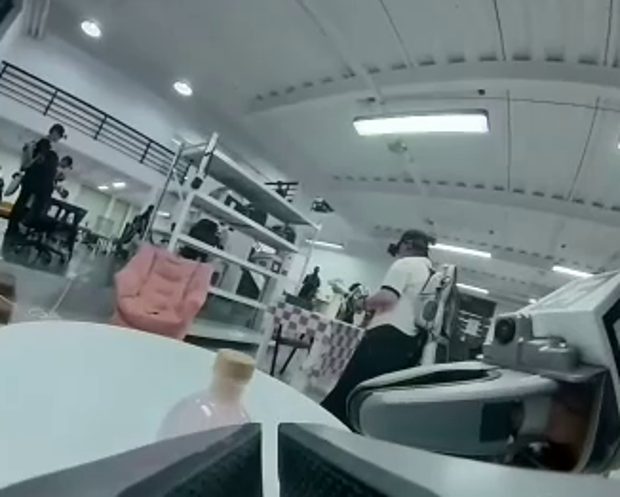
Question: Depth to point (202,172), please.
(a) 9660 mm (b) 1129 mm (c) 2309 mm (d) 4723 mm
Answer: (c)

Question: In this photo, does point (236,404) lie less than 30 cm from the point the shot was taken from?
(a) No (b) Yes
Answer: (b)

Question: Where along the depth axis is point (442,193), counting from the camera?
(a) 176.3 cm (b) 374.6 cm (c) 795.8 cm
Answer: (b)

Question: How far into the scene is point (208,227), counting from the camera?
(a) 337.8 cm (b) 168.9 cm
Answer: (a)

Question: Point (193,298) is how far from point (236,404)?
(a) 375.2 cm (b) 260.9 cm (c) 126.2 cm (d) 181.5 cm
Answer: (d)

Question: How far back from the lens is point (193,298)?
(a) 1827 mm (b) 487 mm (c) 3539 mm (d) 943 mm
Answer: (a)

